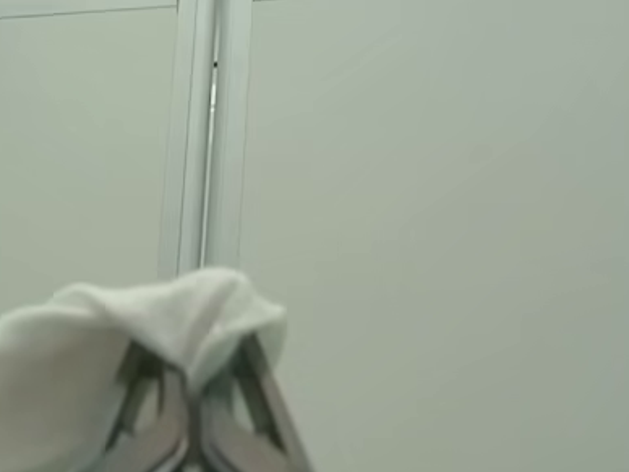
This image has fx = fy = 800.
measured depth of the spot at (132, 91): 747 millimetres
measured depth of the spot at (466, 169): 691 millimetres
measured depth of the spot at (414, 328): 658 millimetres
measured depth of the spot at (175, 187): 708 millimetres
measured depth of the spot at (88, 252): 703 millimetres
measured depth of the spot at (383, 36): 730 millimetres
